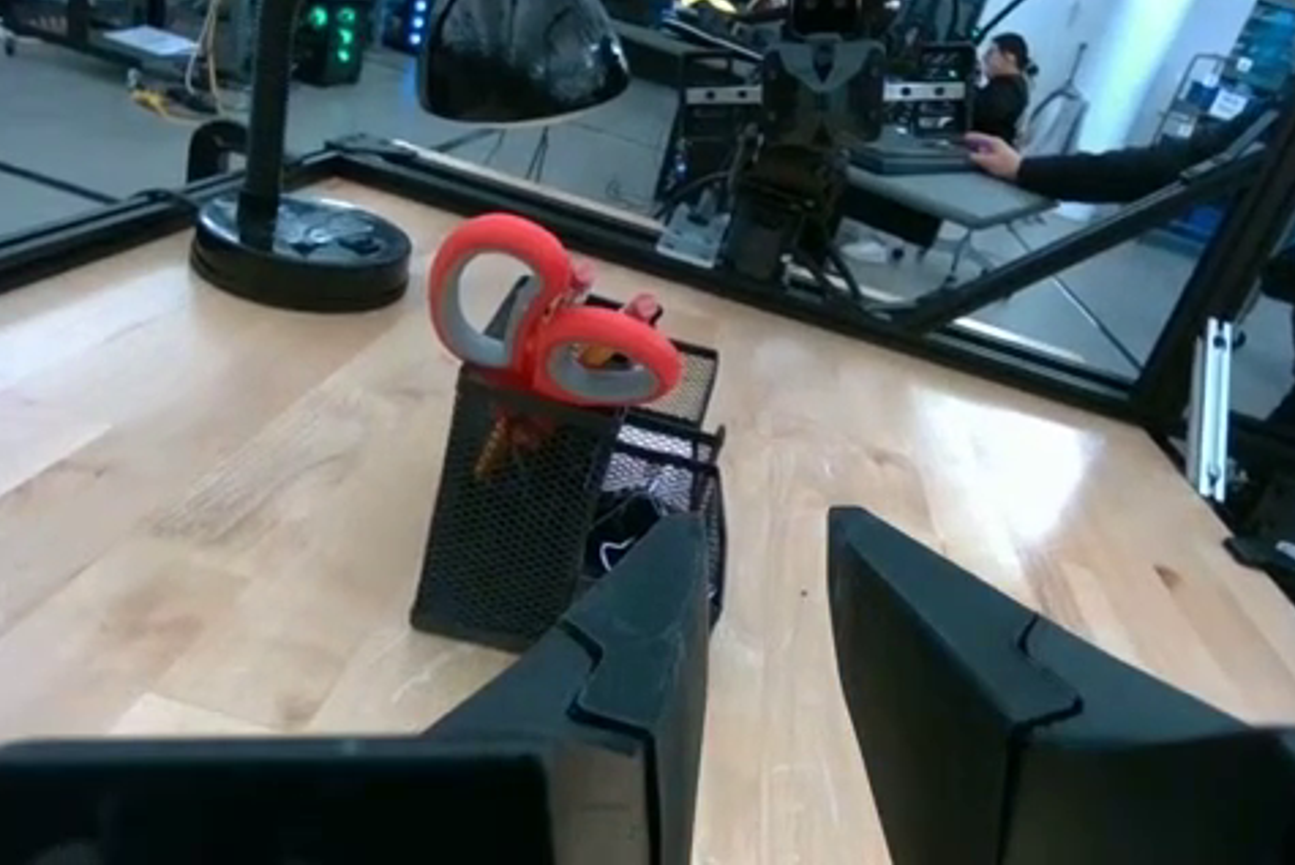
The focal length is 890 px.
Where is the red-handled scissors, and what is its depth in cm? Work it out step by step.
Location: (557, 331)
Endpoints: (445, 242), (625, 405)
Apparent size = √((625 − 445)² + (405 − 242)²) = 243 px
True size ≈ 6.6 cm
Depth = focal length × true size / apparent size = 890 × 6.6 / 243 = 24.2 cm
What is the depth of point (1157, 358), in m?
0.737
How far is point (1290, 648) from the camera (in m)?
0.474
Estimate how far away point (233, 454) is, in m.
0.373
